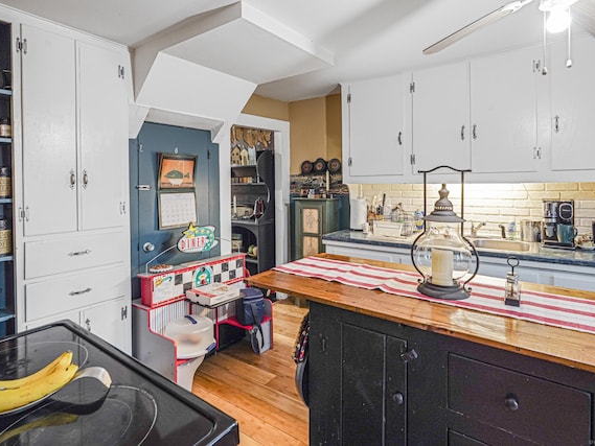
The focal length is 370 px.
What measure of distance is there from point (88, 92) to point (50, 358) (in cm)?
191

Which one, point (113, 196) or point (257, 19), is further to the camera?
point (113, 196)

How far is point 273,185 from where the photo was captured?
445 cm

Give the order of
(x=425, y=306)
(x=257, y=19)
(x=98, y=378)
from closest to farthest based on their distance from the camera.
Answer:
1. (x=98, y=378)
2. (x=425, y=306)
3. (x=257, y=19)

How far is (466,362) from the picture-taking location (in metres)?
1.21

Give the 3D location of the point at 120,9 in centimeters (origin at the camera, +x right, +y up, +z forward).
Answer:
(-99, 120, 209)

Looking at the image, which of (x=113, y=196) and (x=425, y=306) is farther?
(x=113, y=196)

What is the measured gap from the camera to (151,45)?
2.53 m

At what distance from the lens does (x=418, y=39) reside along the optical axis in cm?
256

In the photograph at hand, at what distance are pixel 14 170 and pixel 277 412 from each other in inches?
83.5

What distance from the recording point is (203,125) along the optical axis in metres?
3.28

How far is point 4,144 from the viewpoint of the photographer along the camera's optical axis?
2.22m

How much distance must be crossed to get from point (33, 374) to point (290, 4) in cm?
206

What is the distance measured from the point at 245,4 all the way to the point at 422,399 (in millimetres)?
2102

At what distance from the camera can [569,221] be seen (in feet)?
8.89

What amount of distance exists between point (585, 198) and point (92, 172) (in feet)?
11.9

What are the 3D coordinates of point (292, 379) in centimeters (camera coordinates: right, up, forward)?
(-4, -117, 275)

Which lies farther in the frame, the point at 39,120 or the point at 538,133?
the point at 538,133

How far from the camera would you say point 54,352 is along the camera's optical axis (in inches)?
45.9

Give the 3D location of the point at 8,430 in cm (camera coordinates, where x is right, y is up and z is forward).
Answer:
(-60, -43, 77)

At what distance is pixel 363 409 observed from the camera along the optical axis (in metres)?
1.48

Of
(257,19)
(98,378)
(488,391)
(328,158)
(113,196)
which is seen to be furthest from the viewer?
(328,158)

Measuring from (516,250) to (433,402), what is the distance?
211 centimetres
